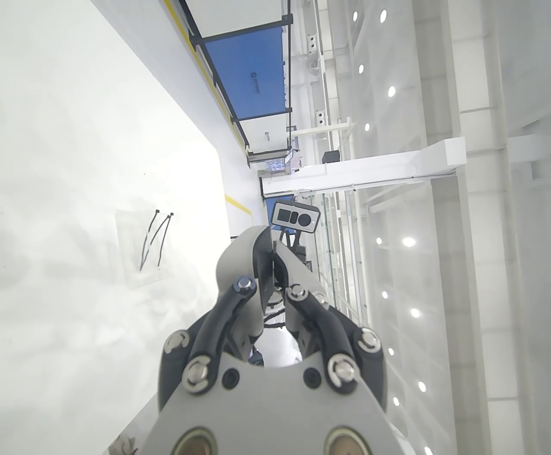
Is it the case that point column 489, row 144 is closer to the camera than point column 335, row 50? Yes or no?
Answer:
yes
what's the real distance point column 370, row 26 to point column 489, row 144
Answer:
It comes to 3.49 m.
How long would a straight line from point column 350, row 80 to point column 492, row 285 be?
Answer:
My estimate is 5.06 m.
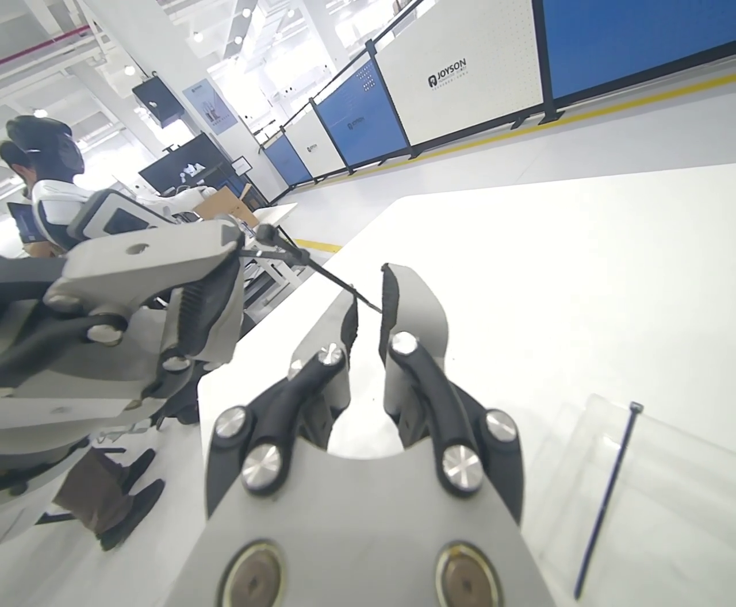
Is it the case that point column 404, row 219 is closer to the camera than the worktop @ column 576, row 260? Yes or no?
Answer:
no
what's the real distance the worktop @ column 576, row 260 to point column 376, row 143
Answer:
It comes to 3.30 m.
How long would a straight line from point column 157, row 502 to point column 137, row 580 be?
Answer:
My estimate is 0.31 m.
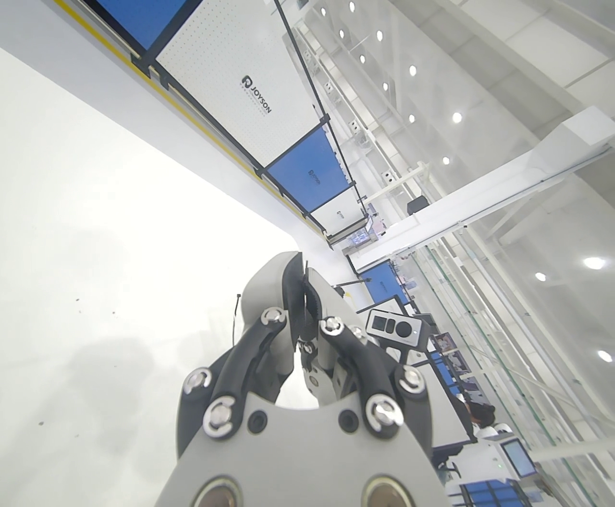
Is it the case that point column 486, row 307 is closer to the camera than point column 286, row 58? Yes or no?
Answer:
no
what's the real distance point column 486, row 307 to point column 156, row 45
Answer:
It comes to 6.11 m.
How long would a straight line from point column 235, row 81 to point column 286, row 58 be?
Answer:
My estimate is 0.42 m.
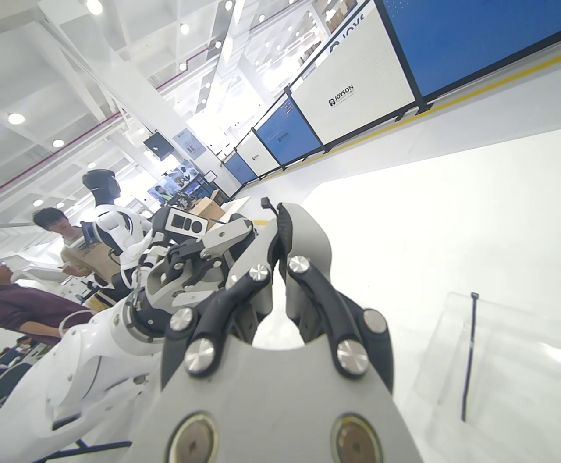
Is it the case that point column 228, row 29 is closer to the camera than point column 355, row 91? Yes or no?
Answer:
no
what's the real distance point column 460, row 56 to point column 355, row 91
Answer:
It comes to 0.89 m.
How long would a straight line from point column 159, row 124 to point column 465, row 158 be?
Answer:
My estimate is 5.22 m.
